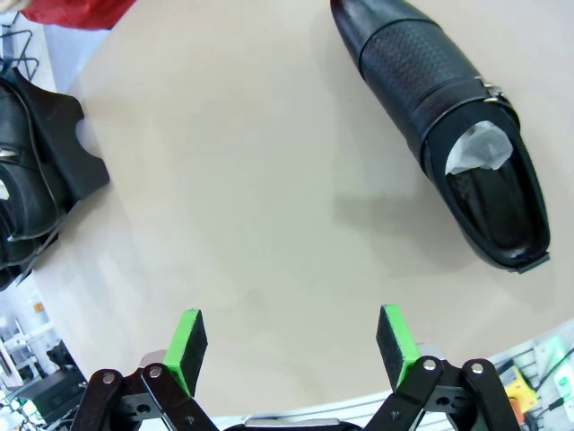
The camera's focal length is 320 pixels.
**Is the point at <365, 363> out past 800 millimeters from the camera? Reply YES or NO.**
NO

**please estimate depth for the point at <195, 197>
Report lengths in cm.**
That's 37.1 centimeters.

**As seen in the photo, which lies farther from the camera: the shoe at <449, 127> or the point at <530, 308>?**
The point at <530, 308> is farther.

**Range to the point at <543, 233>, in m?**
It's about 0.174 meters away.

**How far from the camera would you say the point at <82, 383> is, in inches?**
84.8 inches or so.

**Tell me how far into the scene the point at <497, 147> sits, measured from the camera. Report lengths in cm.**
The camera is 18.2 centimeters from the point at <497, 147>.

